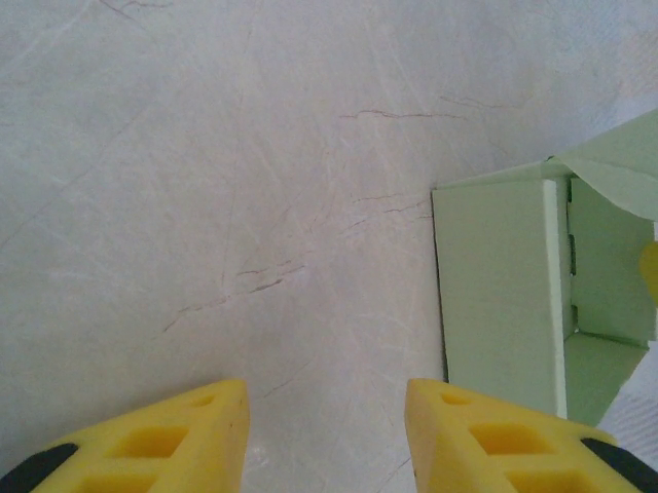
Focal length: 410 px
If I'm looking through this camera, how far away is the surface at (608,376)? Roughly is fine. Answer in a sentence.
The range from the camera to the surface at (608,376) is 19 cm.
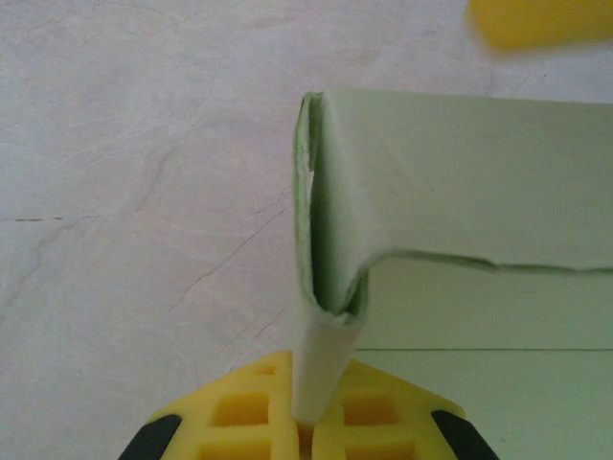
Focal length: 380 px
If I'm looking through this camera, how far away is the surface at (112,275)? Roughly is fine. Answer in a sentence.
The range from the camera to the surface at (112,275) is 14 cm.
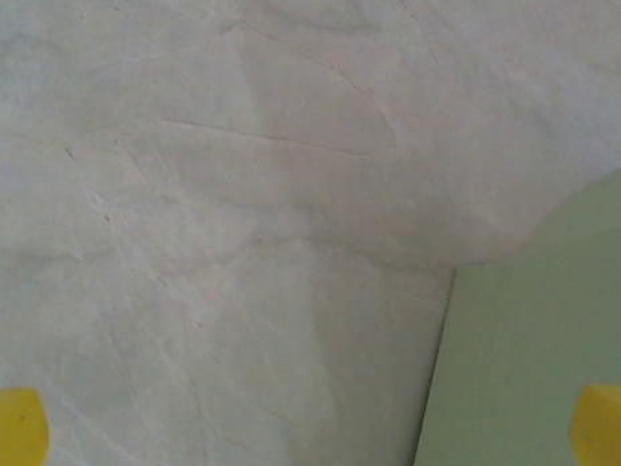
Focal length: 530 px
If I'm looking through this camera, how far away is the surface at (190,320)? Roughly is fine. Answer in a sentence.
The range from the camera to the surface at (190,320) is 21 cm.
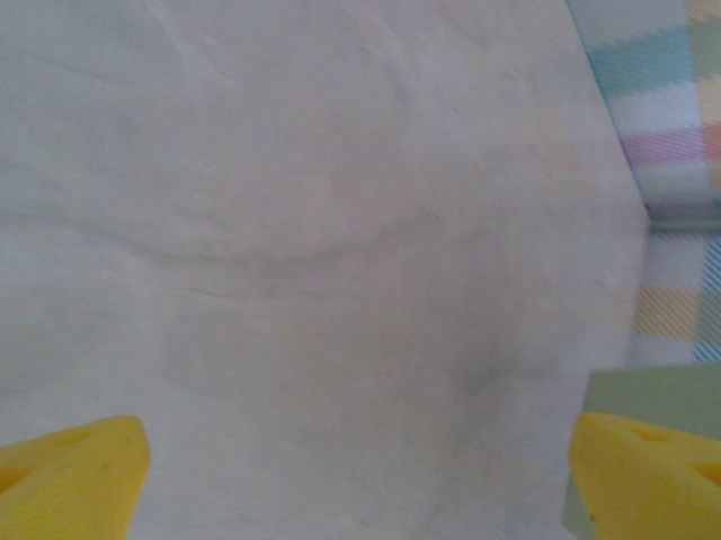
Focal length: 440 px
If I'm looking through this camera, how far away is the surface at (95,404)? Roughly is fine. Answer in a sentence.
The range from the camera to the surface at (95,404) is 14 cm.
